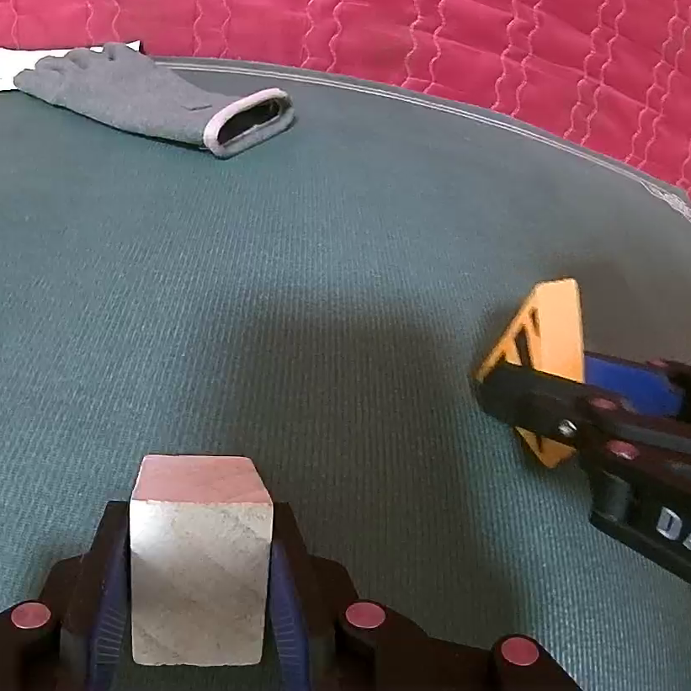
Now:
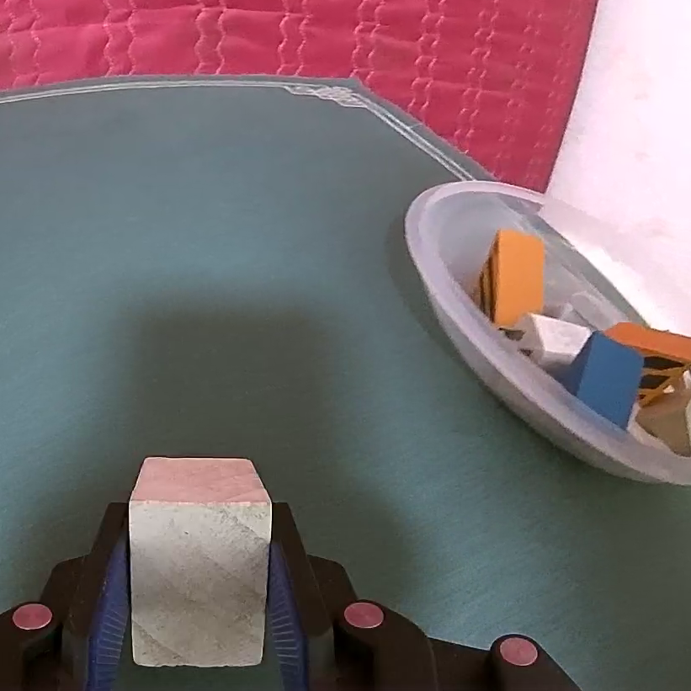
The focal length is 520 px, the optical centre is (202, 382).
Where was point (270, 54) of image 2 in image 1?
[625, 140]
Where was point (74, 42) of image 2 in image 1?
[471, 64]
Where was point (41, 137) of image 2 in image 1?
[485, 165]
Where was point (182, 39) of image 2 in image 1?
[562, 99]
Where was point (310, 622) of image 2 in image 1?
on the gripper
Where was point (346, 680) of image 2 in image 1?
on the gripper
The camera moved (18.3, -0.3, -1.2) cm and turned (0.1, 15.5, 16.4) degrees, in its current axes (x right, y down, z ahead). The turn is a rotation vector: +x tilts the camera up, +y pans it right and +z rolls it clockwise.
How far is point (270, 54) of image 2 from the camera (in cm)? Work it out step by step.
Match in image 1: (625, 140)
Lens distortion: too large to triangulate
Depth ≈ 50.4 cm
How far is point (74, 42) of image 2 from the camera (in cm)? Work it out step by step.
Match in image 1: (471, 64)
Lens distortion: too large to triangulate
Depth ≈ 43.6 cm
